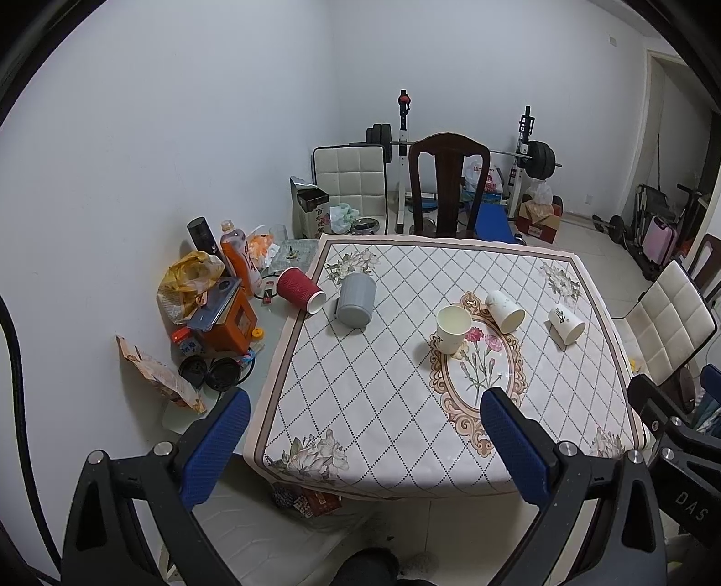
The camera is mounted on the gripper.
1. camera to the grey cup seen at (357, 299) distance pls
The grey cup seen at (357, 299) sits about 59.3 cm away.
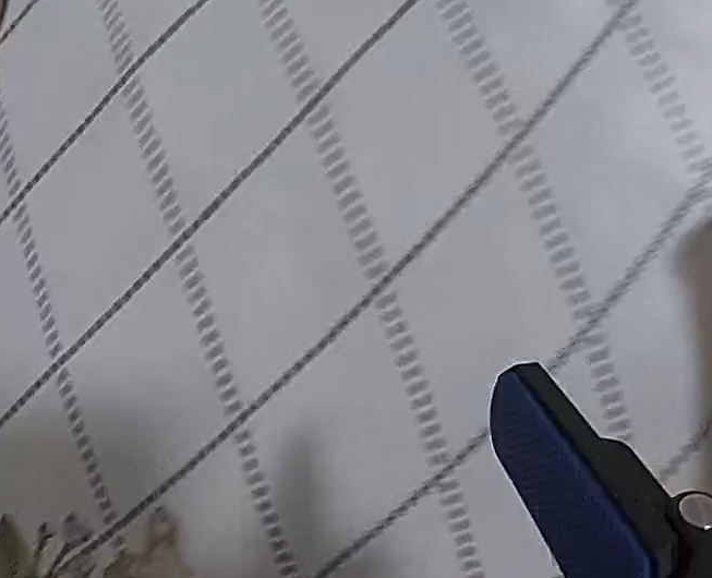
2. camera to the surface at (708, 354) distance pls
The surface at (708, 354) sits about 19.8 cm away.
